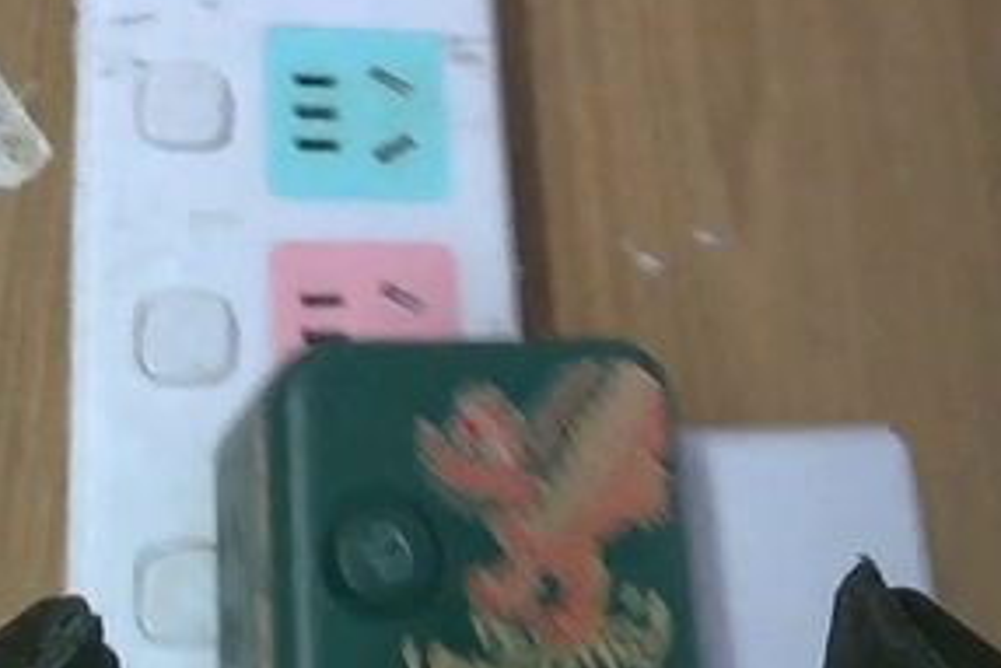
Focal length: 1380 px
Prompt: In the wrist camera image, does the plain white button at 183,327 need to be moved right or left to be at the dark green block at 456,599?
Response: right

Prompt: Given the dark green block at 456,599, is the plain white button down or up from it in the picture?
Response: up

Prompt: For grasp planning: is the width of the plain white button more than 3cm?
Response: no

